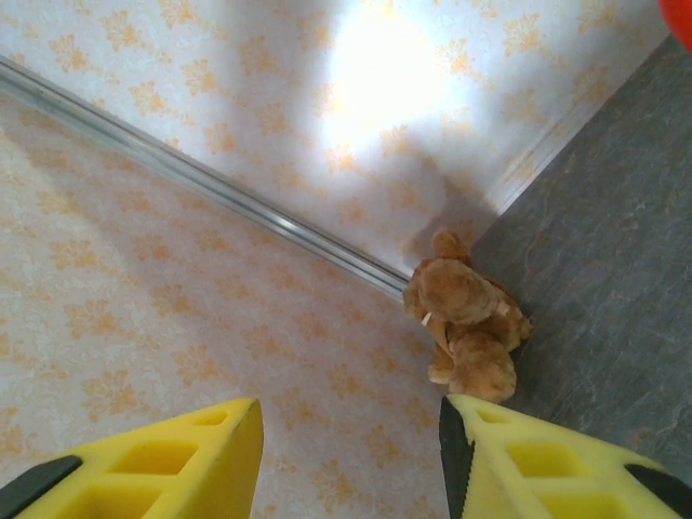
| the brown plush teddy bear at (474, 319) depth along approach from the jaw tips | 32.2 cm |
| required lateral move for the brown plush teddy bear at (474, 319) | right |
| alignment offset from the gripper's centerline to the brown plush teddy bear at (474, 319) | 13.9 cm right and 18.8 cm down |
